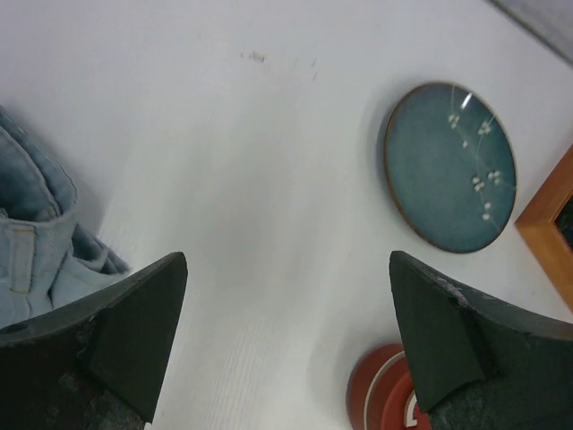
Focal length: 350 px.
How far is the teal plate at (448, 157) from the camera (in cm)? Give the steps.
Actual size ≈ 20.9 cm
Edge pixels: (428, 83), (470, 251)
Size in pixels = sqrt((470 - 428)^2 + (251 - 83)^2) = 173 px
Depth = focal length * actual size / size in pixels = 350 * 20.9 / 173 = 42.3 cm
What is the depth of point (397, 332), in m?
0.397
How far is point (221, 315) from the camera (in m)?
0.327
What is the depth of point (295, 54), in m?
0.385
